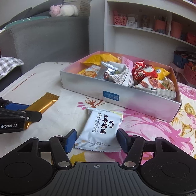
### distance camera the floral cloth @ [187, 128]
[centimeters] Round it.
16

### What is the distance between the camera and the spot at pixel [130, 117] in centimeters? Round it.
18

### For this image, determine the depth of the silver box @ [119, 96]. [centimeters] Round it.
19

### Please identify which of the white snack packet @ [101, 129] and the spot at pixel [39, 86] is nearest the camera.
white snack packet @ [101, 129]

### Out of the spot at pixel [36, 113] and the spot at pixel [96, 26], which one is the farther away?
spot at pixel [96, 26]

### Could you estimate how far the spot at pixel [138, 38] is from the camera in centimeters? Round it.
93

### Has the spot at pixel [113, 90] got more than 30 cm of space between it and the camera?
No

